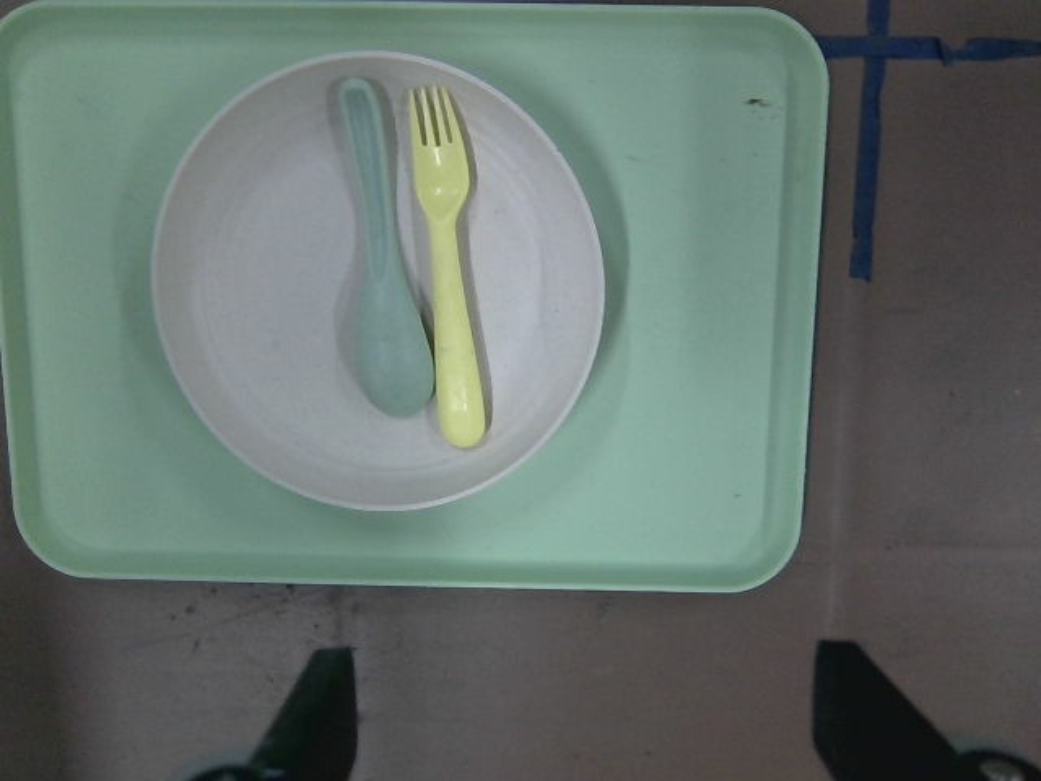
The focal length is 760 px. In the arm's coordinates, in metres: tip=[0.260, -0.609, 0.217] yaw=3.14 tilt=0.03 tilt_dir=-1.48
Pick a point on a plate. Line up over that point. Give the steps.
Plate: pixel (257, 243)
Going straight down, the gripper lands at: (553, 478)
Offset right in the picture ≈ -0.134 m
Offset up in the picture ≈ 0.117 m
Picture right, in the arm's axes = (cos(yaw), sin(yaw)) = (cos(3.14), sin(3.14)) = (-1.000, 0.002)
Picture up, in the arm's axes = (-sin(yaw), cos(yaw)) = (-0.002, -1.000)
Move = offset right × picture right + offset up × picture up = -0.134 × (-1.000, 0.002) + 0.117 × (-0.002, -1.000) = (0.134, -0.117) m
New position = tip + move = (0.260, -0.609) + (0.134, -0.117) = (0.394, -0.726) m
Distance to move = √(0.134² + (-0.117)²) = 0.178 m
Lined up before moving (within 0.02 m)? 0.178 ≥ 0.02, so no
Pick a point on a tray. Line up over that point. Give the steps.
Tray: pixel (685, 113)
Going straight down, the gripper lands at: (553, 478)
Offset right in the picture ≈ 0.064 m
Offset up in the picture ≈ 0.169 m
Picture right, in the arm's axes = (cos(yaw), sin(yaw)) = (cos(3.14), sin(3.14)) = (-1.000, 0.002)
Picture up, in the arm's axes = (-sin(yaw), cos(yaw)) = (-0.002, -1.000)
Move = offset right × picture right + offset up × picture up = 0.064 × (-1.000, 0.002) + 0.169 × (-0.002, -1.000) = (-0.064, -0.169) m
New position = tip + move = (0.260, -0.609) + (-0.064, -0.169) = (0.196, -0.778) m
Distance to move = √((-0.064)² + (-0.169)²) = 0.181 m
Lined up before moving (within 0.02 m)? 0.181 ≥ 0.02, so no
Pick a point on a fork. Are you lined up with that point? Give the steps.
Fork: pixel (439, 158)
Going straight down, the gripper lands at: (553, 478)
Offset right in the picture ≈ -0.047 m
Offset up in the picture ≈ 0.149 m
Picture right, in the arm's axes = (cos(yaw), sin(yaw)) = (cos(3.14), sin(3.14)) = (-1.000, 0.002)
Picture up, in the arm's axes = (-sin(yaw), cos(yaw)) = (-0.002, -1.000)
Move = offset right × picture right + offset up × picture up = -0.047 × (-1.000, 0.002) + 0.149 × (-0.002, -1.000) = (0.047, -0.149) m
New position = tip + move = (0.260, -0.609) + (0.047, -0.149) = (0.307, -0.758) m
Distance to move = √(0.047² + (-0.149)²) = 0.156 m
Lined up (within 0.02 m)? 0.156 ≥ 0.02, so no
